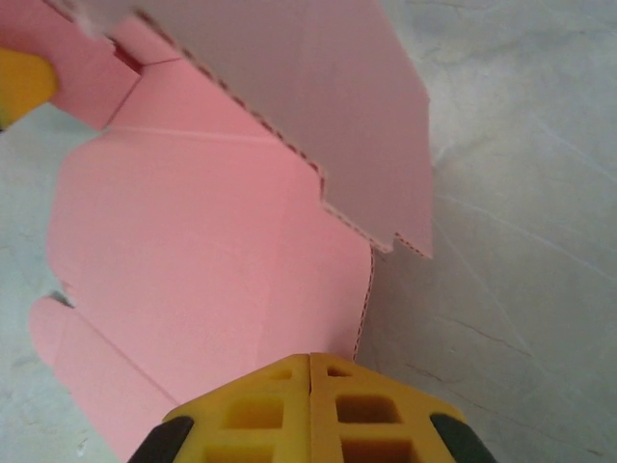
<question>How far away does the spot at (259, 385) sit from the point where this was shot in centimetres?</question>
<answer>7.4</answer>
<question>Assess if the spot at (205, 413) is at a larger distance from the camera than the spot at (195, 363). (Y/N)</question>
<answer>N</answer>
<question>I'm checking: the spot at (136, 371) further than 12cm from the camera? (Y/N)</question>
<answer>Y</answer>
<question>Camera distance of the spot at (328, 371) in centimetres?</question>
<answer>8.1</answer>
